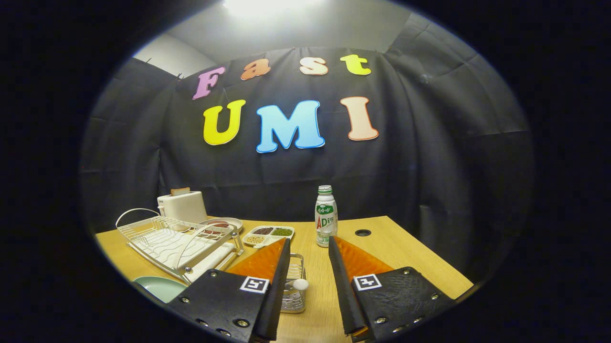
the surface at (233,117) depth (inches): 30.7
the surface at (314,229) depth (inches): 21.8
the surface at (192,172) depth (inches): 30.8
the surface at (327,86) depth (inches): 29.6
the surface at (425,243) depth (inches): 22.4
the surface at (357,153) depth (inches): 29.2
